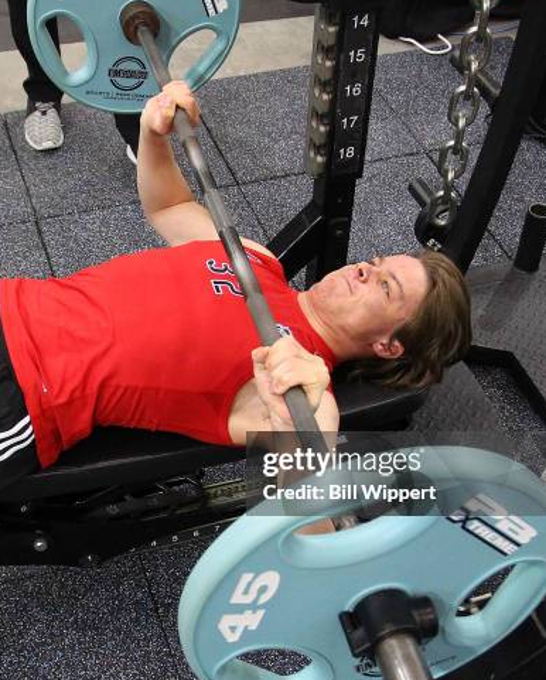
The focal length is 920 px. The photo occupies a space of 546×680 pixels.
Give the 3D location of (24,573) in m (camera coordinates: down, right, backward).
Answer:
(0.52, -0.55, -2.02)

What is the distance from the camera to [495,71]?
11.9ft

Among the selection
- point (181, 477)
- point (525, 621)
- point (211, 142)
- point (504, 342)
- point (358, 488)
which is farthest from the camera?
point (211, 142)

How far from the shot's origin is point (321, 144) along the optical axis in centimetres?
214

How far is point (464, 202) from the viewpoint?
7.35ft

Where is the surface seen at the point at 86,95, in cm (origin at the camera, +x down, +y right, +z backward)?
(-58, -44, -217)

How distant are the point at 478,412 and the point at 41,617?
43.6 inches

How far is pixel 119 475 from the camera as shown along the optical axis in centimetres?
167

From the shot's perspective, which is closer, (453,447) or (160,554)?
(453,447)

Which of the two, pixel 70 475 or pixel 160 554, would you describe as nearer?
pixel 70 475

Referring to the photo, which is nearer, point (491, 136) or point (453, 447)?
point (453, 447)

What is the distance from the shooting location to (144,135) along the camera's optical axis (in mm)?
1889

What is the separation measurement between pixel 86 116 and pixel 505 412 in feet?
5.99

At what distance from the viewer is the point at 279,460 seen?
130cm

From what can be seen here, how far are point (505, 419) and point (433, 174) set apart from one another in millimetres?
1047

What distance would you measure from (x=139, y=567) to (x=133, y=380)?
600 millimetres

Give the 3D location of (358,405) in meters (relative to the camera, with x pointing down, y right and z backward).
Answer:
(0.12, 0.16, -1.76)

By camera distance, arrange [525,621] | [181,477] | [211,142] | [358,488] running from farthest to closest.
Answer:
[211,142]
[181,477]
[525,621]
[358,488]

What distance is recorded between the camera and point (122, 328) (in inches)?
65.1

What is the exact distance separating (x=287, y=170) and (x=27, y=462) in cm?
176

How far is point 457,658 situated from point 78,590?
90cm

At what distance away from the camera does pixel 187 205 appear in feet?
6.67

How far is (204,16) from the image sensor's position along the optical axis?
7.00 feet
